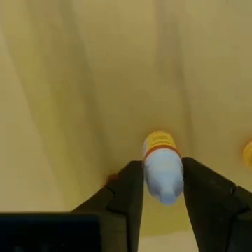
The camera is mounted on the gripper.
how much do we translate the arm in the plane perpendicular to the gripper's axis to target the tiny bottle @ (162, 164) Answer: 0.1 in to the left, 0.3 in up.
